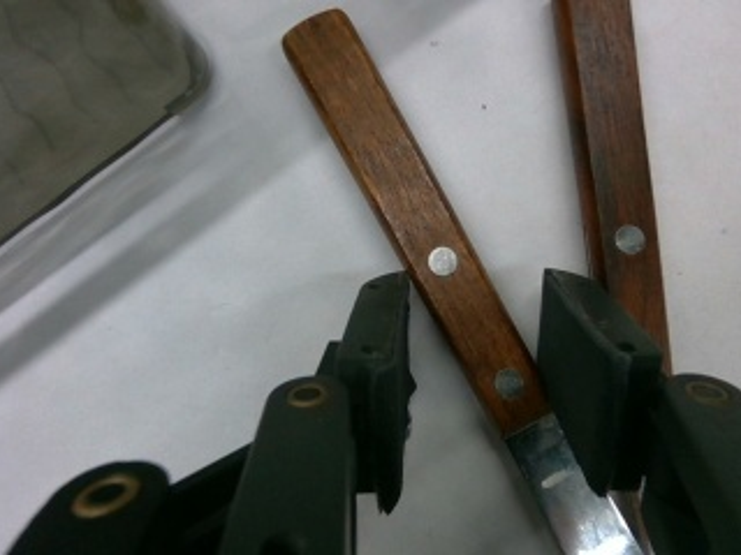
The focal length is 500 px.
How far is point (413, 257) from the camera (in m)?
0.101
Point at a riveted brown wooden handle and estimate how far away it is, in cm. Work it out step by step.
Location: (327, 54)
Endpoints: (389, 238), (448, 206)
Span in pixels = sqrt((448 - 389)**2 + (238 - 206)**2) = 67 px
Physical span ~ 1.4 cm
Depth = focal length * physical span / span in pixels = 500 * 1.4 / 67 = 10.4 cm
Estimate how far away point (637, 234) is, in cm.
10.1
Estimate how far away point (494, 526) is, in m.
0.105
